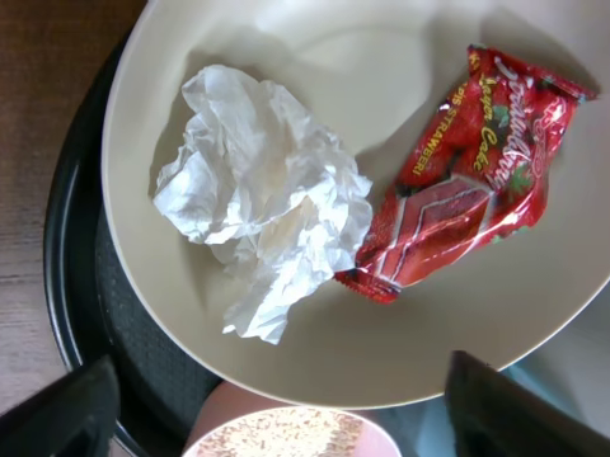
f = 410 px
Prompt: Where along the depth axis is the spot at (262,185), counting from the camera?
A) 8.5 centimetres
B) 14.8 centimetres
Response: B)

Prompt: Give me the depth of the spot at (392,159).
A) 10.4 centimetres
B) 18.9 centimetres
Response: B)

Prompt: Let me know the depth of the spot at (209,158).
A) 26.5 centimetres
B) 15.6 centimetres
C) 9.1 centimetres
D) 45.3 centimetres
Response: B)

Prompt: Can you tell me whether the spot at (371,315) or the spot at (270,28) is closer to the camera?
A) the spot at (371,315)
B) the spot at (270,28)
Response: B)

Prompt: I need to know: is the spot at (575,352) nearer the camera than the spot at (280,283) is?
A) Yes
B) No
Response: B)

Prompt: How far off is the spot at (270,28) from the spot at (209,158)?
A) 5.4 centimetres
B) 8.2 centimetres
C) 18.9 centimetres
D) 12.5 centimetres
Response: A)

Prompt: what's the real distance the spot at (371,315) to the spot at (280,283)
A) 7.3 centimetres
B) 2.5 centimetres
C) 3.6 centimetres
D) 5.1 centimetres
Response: A)

